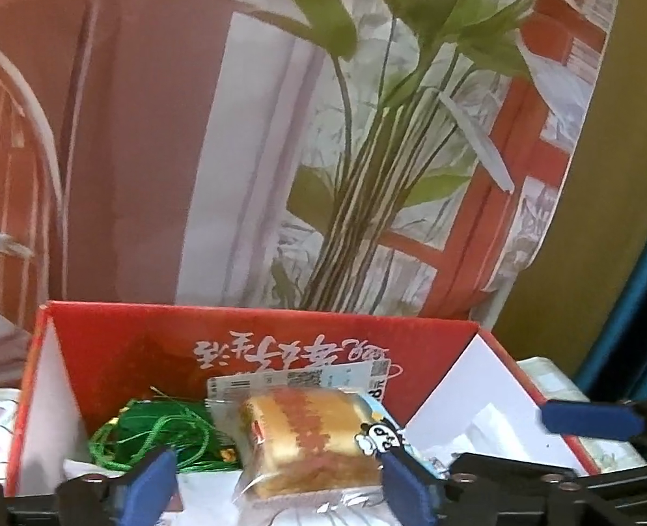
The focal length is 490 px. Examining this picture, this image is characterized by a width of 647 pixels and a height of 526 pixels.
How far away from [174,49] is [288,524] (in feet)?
1.098

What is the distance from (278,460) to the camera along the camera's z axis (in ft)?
0.719

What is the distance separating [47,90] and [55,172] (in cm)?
7.1

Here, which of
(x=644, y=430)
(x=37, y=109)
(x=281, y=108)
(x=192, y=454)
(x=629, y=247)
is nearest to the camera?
(x=644, y=430)

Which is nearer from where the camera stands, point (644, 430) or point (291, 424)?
point (644, 430)

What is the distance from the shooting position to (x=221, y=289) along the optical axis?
477mm

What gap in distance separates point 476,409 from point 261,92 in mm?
301

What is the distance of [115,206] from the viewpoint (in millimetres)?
385

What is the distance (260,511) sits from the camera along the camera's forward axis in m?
0.204

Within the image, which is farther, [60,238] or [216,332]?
[60,238]

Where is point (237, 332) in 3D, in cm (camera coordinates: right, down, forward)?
(-5.2, 4.3, 29.1)

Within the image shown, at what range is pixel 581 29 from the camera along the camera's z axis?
0.428 meters

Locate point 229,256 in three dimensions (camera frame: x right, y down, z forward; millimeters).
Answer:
(-90, -7, 463)

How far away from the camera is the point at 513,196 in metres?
0.508

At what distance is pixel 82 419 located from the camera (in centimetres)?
27.4

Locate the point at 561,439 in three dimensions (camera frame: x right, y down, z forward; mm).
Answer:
(152, 103, 262)

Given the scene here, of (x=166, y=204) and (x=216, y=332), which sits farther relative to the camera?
(x=166, y=204)

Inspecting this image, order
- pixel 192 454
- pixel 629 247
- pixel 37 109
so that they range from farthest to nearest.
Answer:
pixel 629 247, pixel 37 109, pixel 192 454

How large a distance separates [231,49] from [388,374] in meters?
0.280

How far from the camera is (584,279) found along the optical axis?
63.6 cm

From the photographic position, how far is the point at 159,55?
337 millimetres

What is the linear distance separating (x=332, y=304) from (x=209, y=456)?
312mm

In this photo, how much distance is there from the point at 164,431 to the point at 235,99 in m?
0.267
